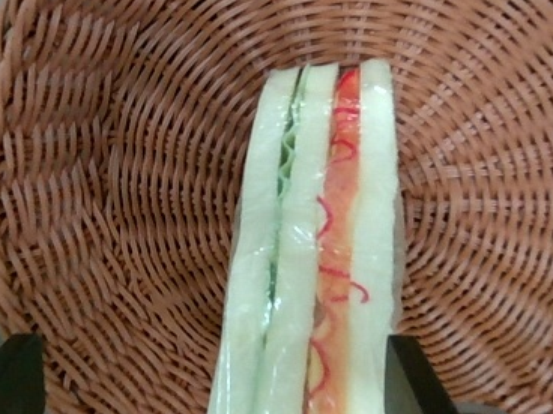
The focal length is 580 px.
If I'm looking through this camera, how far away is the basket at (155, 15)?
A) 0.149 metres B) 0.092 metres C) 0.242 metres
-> C) 0.242 metres
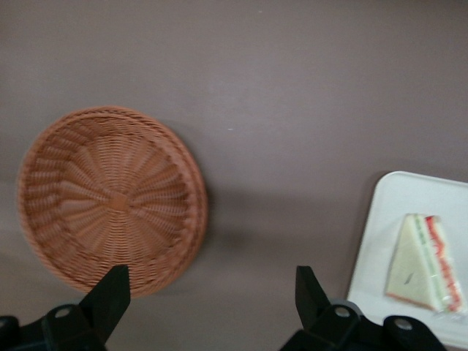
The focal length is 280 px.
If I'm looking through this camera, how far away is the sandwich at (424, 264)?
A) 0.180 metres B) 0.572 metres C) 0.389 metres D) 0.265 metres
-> C) 0.389 metres
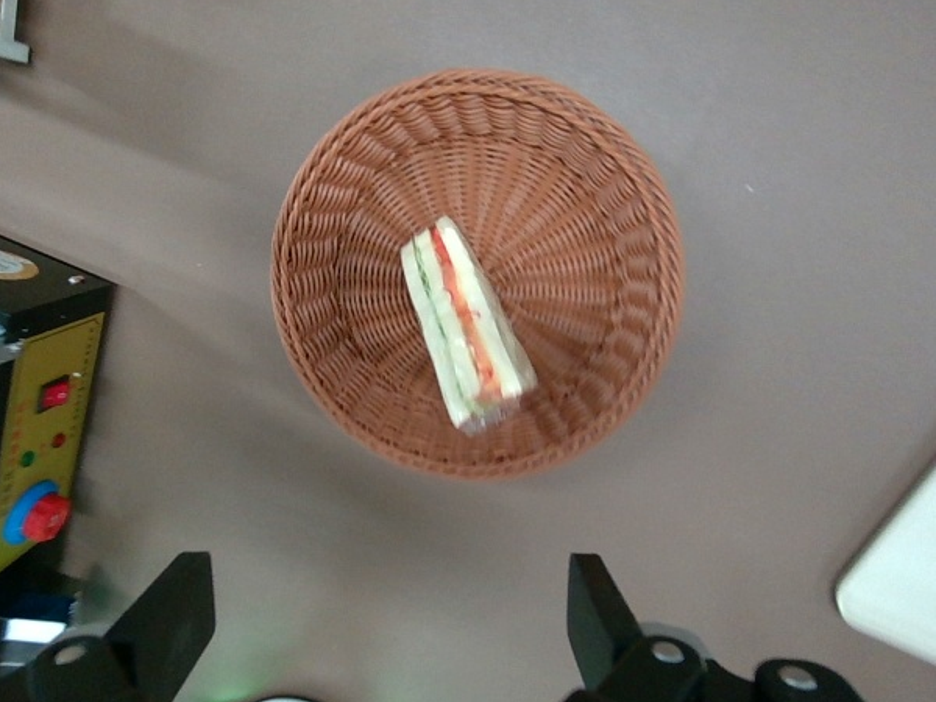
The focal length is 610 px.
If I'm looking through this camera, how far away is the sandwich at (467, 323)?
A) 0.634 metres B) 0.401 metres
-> B) 0.401 metres
